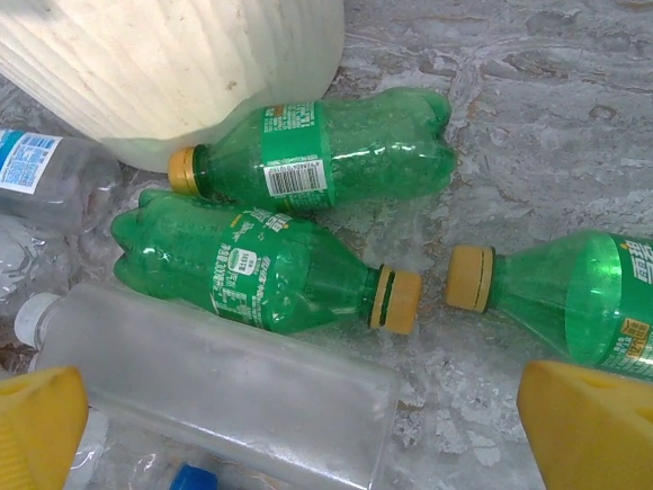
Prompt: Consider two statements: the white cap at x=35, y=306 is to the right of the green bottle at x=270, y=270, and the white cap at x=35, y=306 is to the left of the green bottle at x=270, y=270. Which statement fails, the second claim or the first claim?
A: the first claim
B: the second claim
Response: A

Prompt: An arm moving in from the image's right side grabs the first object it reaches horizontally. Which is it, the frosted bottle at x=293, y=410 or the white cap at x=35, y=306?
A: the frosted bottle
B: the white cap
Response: A

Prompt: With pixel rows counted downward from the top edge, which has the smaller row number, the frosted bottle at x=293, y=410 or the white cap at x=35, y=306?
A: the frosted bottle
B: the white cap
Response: B

